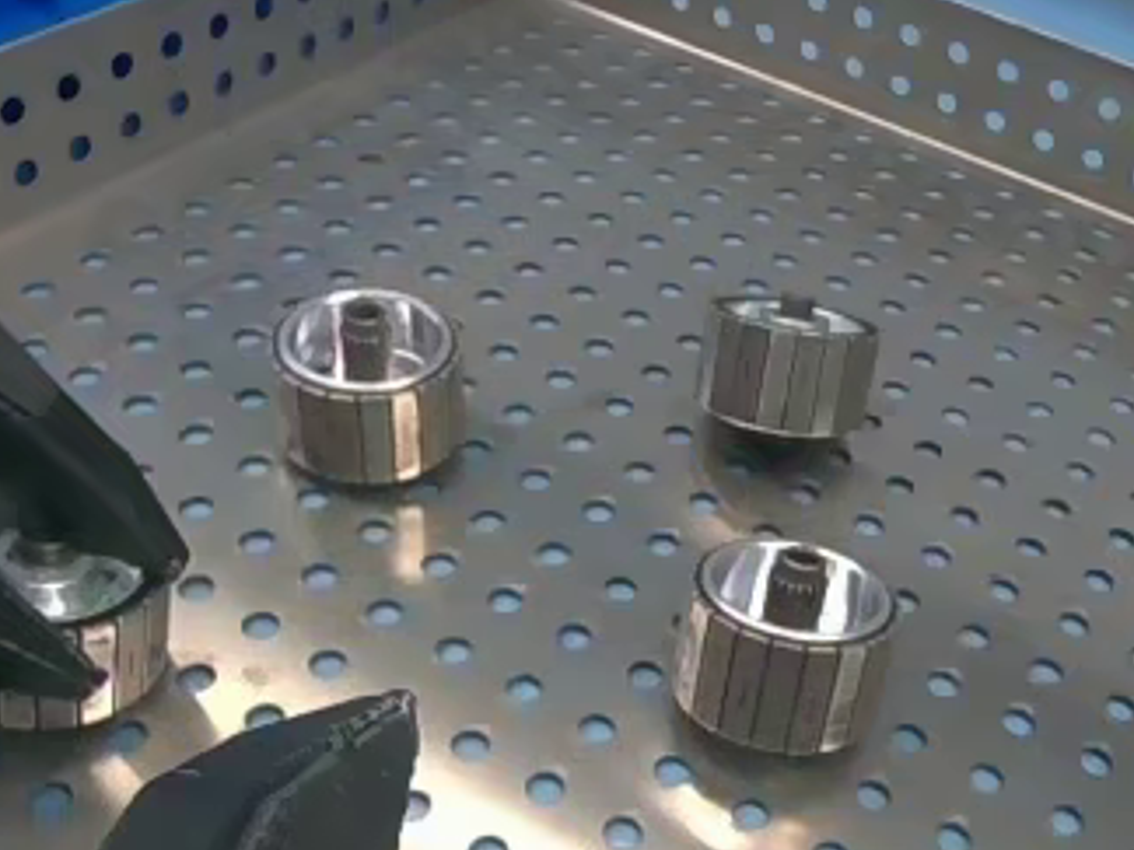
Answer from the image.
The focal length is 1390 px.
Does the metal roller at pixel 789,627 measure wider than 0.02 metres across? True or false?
True

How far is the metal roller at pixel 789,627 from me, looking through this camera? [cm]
25

